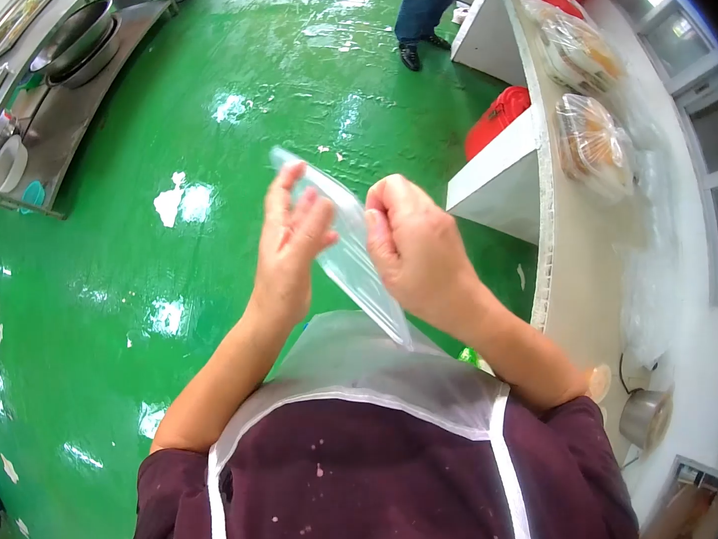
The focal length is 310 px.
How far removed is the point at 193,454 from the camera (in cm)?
21.6

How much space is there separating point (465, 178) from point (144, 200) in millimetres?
1570

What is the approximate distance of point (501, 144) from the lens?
0.92 m

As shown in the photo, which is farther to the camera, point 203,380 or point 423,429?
point 203,380

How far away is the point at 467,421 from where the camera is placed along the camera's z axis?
18.6 centimetres

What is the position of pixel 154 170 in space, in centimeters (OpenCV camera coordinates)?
(-104.9, -54.8, 128.9)

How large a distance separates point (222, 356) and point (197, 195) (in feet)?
4.40

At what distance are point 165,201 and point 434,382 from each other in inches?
60.35

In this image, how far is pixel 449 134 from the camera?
1.67 metres

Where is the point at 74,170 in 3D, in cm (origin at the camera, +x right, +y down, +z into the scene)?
(-162.7, -64.2, 113.6)

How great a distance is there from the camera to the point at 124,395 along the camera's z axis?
115.2 centimetres

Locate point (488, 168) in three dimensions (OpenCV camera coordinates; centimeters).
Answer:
(48.5, -37.5, 101.7)

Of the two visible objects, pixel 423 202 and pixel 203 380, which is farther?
pixel 203 380

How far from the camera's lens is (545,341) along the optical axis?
228 mm

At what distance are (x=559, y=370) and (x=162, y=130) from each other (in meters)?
1.90

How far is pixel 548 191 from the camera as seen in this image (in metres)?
0.66

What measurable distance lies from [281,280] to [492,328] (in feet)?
0.52

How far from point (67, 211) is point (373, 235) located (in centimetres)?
201.6

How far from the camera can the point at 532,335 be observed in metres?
0.23

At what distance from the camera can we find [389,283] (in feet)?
0.68
